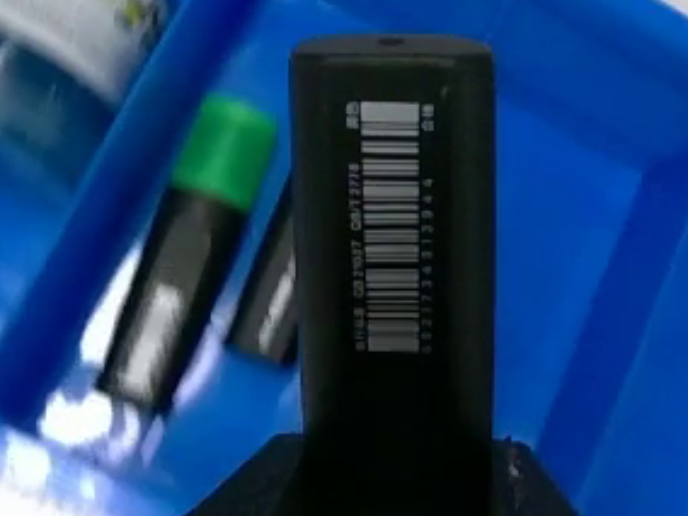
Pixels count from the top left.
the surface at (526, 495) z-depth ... 11.1 cm
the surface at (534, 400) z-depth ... 33.0 cm
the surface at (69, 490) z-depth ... 22.7 cm
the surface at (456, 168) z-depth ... 11.9 cm
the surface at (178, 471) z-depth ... 30.6 cm
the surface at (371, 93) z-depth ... 11.6 cm
